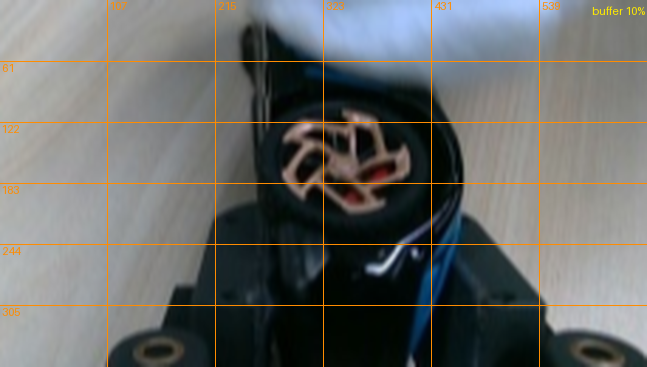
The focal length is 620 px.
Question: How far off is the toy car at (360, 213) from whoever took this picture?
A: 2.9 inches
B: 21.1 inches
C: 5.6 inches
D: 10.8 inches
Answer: A

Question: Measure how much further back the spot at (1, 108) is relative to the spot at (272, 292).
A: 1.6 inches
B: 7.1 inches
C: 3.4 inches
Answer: C

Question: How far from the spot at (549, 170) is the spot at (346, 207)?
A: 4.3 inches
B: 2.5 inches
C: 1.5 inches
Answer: A

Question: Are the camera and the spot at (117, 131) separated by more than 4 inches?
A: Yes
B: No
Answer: A

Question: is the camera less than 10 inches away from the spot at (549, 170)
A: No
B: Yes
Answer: B

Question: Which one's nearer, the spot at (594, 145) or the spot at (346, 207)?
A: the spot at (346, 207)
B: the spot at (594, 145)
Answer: A

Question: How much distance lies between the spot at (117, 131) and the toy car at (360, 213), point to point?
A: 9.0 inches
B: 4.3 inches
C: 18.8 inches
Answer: B

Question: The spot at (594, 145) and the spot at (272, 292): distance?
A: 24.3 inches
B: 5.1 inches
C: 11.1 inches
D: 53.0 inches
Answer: B

